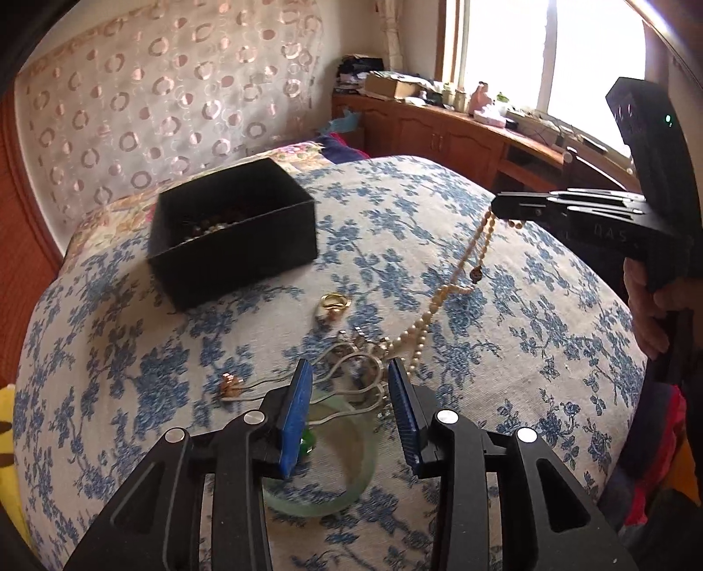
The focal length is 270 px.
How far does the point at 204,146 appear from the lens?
153.1 cm

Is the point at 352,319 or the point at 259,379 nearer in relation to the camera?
the point at 259,379

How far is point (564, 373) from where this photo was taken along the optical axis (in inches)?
6.05

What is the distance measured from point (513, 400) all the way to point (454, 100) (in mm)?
1855

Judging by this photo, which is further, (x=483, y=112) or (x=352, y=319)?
(x=483, y=112)

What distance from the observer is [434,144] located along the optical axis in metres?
1.299

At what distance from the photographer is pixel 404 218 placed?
0.277m

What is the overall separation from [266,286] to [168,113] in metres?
1.983

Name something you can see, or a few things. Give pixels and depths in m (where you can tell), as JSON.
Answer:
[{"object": "gold ring", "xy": [334, 304]}, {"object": "jade bangle", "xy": [347, 492]}, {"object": "black box", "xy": [233, 259], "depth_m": 0.181}, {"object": "pearl necklace", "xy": [444, 294]}]

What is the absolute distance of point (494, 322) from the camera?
0.187 metres

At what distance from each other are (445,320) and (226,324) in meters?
0.159

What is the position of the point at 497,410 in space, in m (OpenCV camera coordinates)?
(0.091, 0.069, 0.141)

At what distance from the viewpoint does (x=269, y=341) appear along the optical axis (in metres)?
0.173

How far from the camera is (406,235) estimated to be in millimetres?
257

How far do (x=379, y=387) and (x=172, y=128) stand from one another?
2.095m

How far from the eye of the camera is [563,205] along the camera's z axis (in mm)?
110

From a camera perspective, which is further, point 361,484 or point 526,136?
point 526,136

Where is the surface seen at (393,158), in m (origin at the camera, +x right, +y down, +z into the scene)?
(0.071, -0.236, 0.408)
